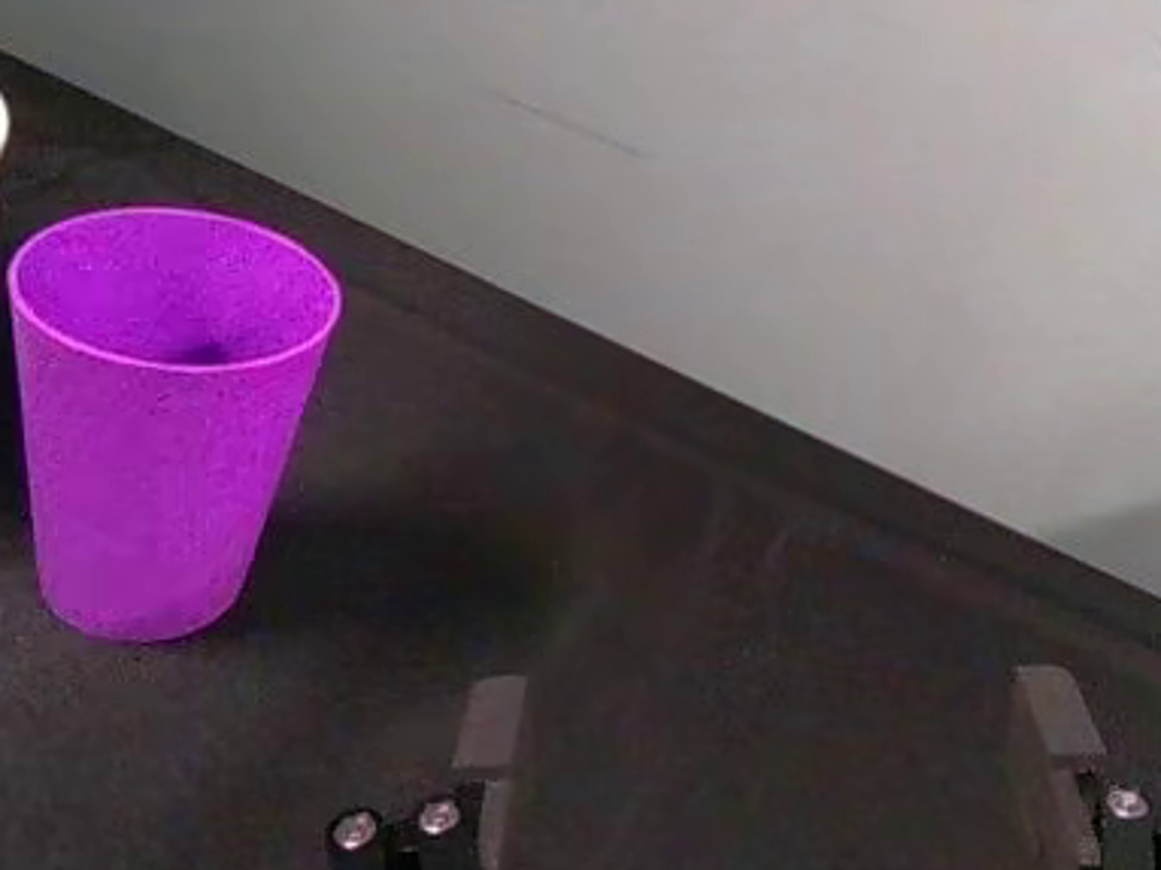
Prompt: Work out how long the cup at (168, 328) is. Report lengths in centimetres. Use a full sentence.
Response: In the real world, the longest dimension of the cup at (168, 328) is about 9.7 cm.

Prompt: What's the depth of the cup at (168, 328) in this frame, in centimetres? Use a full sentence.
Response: Looking through the camera, the cup at (168, 328) is about 29.4 cm away.

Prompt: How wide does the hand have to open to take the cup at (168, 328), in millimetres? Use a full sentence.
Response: The cup at (168, 328) measures 54 mm across.

